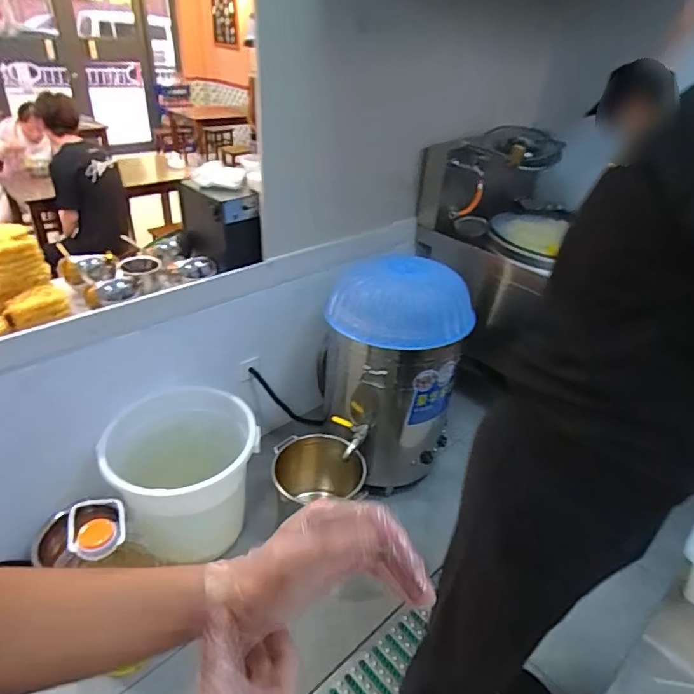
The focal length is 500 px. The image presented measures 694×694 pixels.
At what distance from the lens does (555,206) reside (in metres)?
2.369

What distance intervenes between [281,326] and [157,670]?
1.168 metres

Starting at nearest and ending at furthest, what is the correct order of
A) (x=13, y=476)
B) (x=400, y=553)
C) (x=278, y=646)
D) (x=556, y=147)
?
(x=400, y=553) → (x=278, y=646) → (x=13, y=476) → (x=556, y=147)

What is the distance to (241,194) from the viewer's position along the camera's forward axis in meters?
1.701

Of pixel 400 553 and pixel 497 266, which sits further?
pixel 497 266

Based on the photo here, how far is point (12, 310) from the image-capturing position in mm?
1380

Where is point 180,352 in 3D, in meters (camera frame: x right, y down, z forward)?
(-0.559, 0.018, 1.663)

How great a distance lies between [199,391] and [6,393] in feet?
1.808

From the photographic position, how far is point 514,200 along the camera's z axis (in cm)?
247.2

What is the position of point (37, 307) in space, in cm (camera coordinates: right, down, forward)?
(-85.5, -10.8, 137.0)

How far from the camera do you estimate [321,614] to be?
5.038 feet

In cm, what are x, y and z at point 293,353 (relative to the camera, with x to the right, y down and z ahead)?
(-22.4, 2.8, 207.0)

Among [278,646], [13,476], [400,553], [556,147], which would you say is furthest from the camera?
[556,147]

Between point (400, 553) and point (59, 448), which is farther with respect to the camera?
point (59, 448)

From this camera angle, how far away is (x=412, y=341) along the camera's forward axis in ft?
5.146

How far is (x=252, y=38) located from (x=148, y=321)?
3.948 ft

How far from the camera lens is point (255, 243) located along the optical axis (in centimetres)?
179.8

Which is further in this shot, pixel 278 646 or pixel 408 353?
pixel 408 353

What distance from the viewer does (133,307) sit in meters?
1.539

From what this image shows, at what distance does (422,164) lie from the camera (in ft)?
7.321

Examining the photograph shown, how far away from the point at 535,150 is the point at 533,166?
63 millimetres

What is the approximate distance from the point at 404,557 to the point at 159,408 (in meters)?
1.478

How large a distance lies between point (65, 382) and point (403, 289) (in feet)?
3.560
